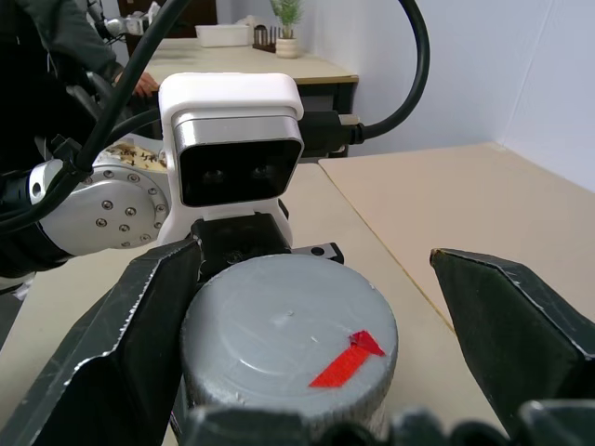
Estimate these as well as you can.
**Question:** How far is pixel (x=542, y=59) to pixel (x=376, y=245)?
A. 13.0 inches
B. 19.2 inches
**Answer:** B.

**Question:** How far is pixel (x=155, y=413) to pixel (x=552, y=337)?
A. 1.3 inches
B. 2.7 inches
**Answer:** B.

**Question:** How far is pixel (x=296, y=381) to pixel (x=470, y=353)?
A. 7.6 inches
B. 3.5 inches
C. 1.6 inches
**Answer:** C.

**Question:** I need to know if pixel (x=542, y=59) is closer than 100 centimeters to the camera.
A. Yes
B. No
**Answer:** A.

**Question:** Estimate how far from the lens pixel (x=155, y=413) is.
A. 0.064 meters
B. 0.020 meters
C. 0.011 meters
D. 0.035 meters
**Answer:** A.

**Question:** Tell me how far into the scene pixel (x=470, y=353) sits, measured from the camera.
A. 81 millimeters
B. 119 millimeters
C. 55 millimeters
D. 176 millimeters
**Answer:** A.

